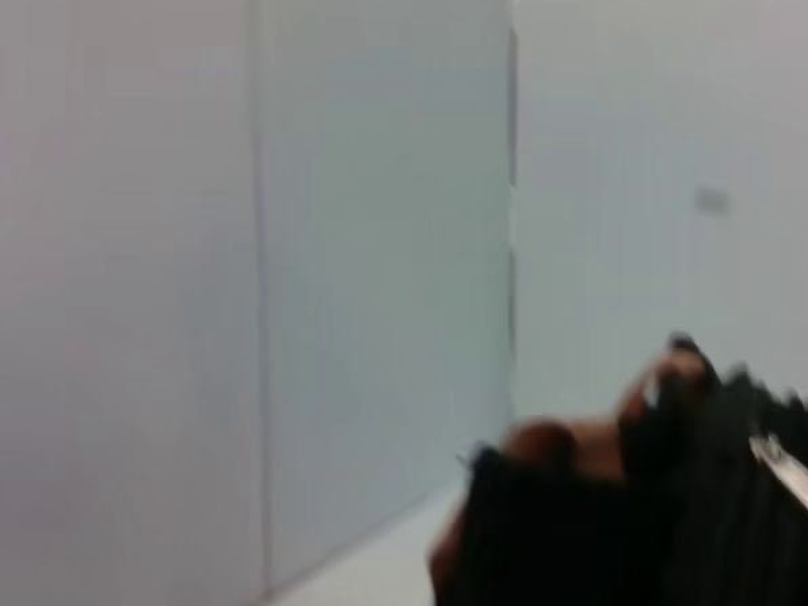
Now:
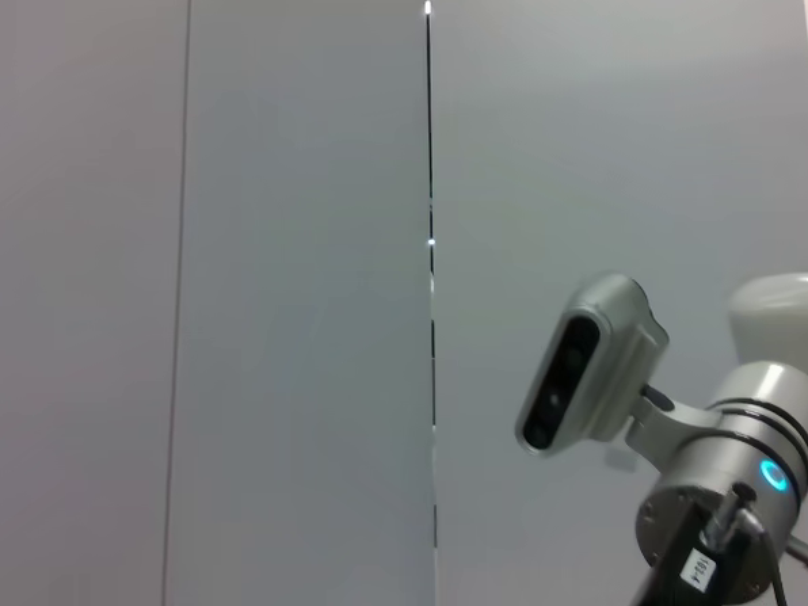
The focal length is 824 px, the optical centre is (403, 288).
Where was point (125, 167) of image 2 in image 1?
out of view
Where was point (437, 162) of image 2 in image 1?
out of view
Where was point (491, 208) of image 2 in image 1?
out of view
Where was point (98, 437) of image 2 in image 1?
[173, 151]
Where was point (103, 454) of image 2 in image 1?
[180, 170]
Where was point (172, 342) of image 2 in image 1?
[240, 53]
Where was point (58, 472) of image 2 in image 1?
[138, 185]
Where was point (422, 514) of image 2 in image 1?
[489, 249]
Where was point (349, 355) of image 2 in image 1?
[420, 80]
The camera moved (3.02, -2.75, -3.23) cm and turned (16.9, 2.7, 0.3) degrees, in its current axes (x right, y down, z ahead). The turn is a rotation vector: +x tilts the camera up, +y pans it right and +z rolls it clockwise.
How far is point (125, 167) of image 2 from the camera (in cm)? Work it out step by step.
In image 1: out of view, so can't triangulate
Depth by eye ~ 54.7 cm
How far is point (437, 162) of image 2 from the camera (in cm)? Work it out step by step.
In image 1: out of view, so can't triangulate
Depth by eye ~ 95.1 cm
